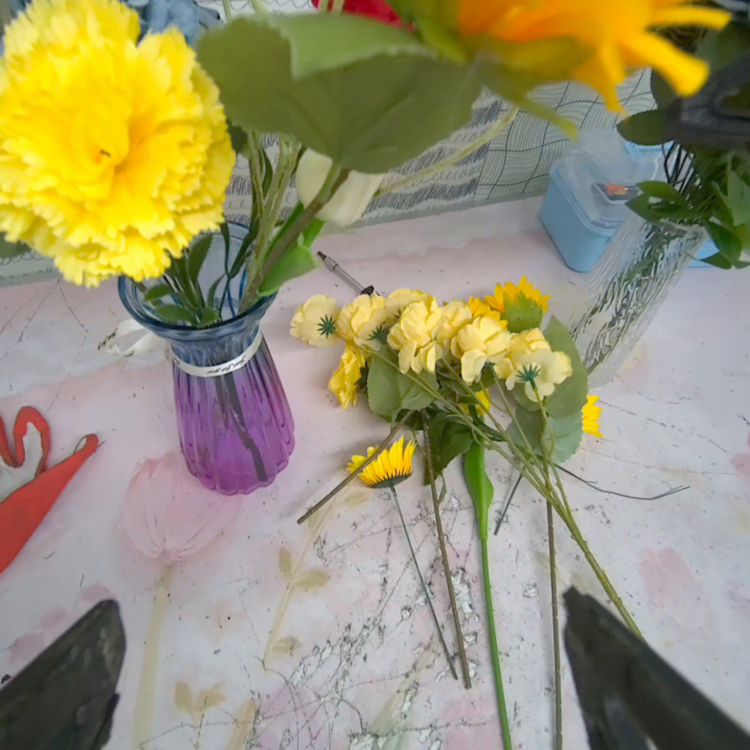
How far left/right, up/down and in/out from the fingertips is the yellow carnation? -> I'd say 7 cm left, 9 cm up and 8 cm forward.
